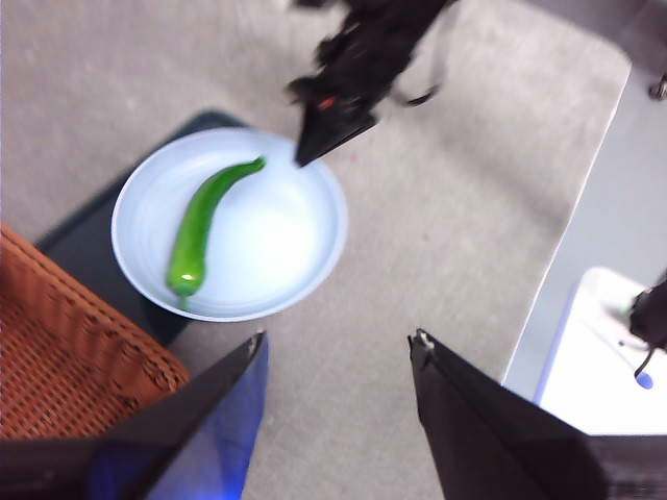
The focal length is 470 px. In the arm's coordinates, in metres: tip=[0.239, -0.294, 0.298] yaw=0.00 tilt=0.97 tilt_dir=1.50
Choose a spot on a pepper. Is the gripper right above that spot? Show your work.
Pepper: pixel (186, 273)
Spot straight below the gripper: (307, 497)
Error right in the picture ≈ -0.113 m
Error up in the picture ≈ 0.166 m
Picture right, in the arm's axes = (cos(yaw), sin(yaw)) = (cos(0.00), sin(0.00)) = (1.000, 0.000)
Picture up, in the arm's axes = (-sin(yaw), cos(yaw)) = (0.000, 1.000)
Move = error right * picture right + error up * picture up = -0.113 * (1.000, 0.000) + 0.166 * (0.000, 1.000) = (-0.113, 0.166) m
New position = tip + move = (0.239, -0.294) + (-0.113, 0.166) = (0.126, -0.128) m
Distance to move = sqrt((-0.113)^2 + 0.166^2) = 0.201 m
Lined up (within 0.02 m)? 0.201 >= 0.02, so no
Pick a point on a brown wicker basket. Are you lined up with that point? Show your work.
Brown wicker basket: pixel (79, 369)
Spot straight below the gripper: (307, 497)
Error right in the picture ≈ -0.188 m
Error up in the picture ≈ 0.089 m
Picture right, in the arm's axes = (cos(yaw), sin(yaw)) = (cos(0.00), sin(0.00)) = (1.000, 0.000)
Picture up, in the arm's axes = (-sin(yaw), cos(yaw)) = (0.000, 1.000)
Move = error right * picture right + error up * picture up = -0.188 * (1.000, 0.000) + 0.089 * (0.000, 1.000) = (-0.188, 0.089) m
New position = tip + move = (0.239, -0.294) + (-0.188, 0.089) = (0.051, -0.205) m
Distance to move = sqrt((-0.188)^2 + 0.089^2) = 0.208 m
Lined up (within 0.02 m)? 0.208 >= 0.02, so no
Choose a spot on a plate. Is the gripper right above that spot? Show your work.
Plate: pixel (278, 226)
Spot straight below the gripper: (307, 497)
Error right in the picture ≈ -0.039 m
Error up in the picture ≈ 0.243 m
Picture right, in the arm's axes = (cos(yaw), sin(yaw)) = (cos(0.00), sin(0.00)) = (1.000, 0.000)
Picture up, in the arm's axes = (-sin(yaw), cos(yaw)) = (0.000, 1.000)
Move = error right * picture right + error up * picture up = -0.039 * (1.000, 0.000) + 0.243 * (0.000, 1.000) = (-0.039, 0.243) m
New position = tip + move = (0.239, -0.294) + (-0.039, 0.243) = (0.200, -0.051) m
Distance to move = sqrt((-0.039)^2 + 0.243^2) = 0.246 m
Lined up (within 0.02 m)? 0.246 >= 0.02, so no
